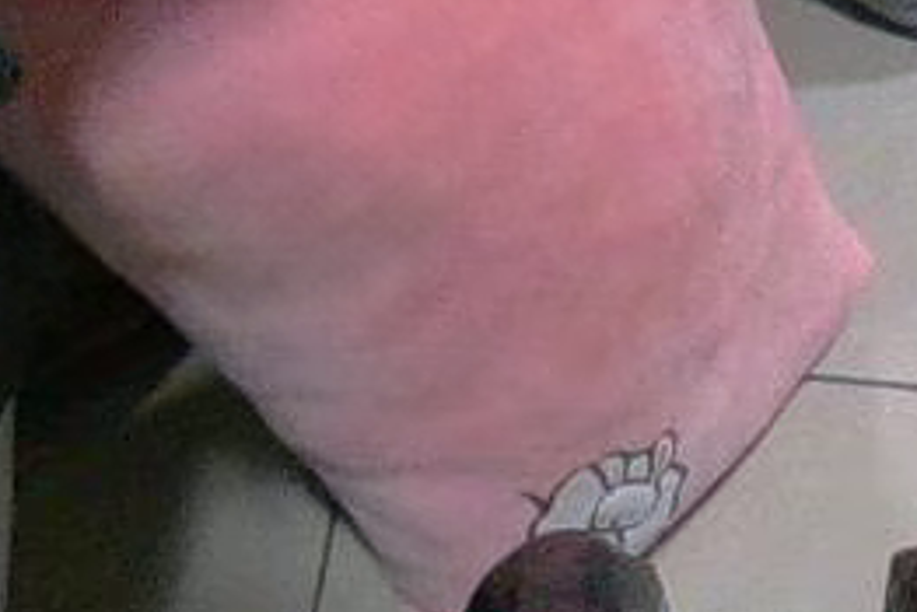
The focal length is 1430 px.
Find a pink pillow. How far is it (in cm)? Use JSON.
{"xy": [418, 103], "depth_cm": 38.9}
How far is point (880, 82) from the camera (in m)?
0.68
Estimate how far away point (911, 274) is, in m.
0.65
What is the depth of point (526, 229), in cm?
43.7
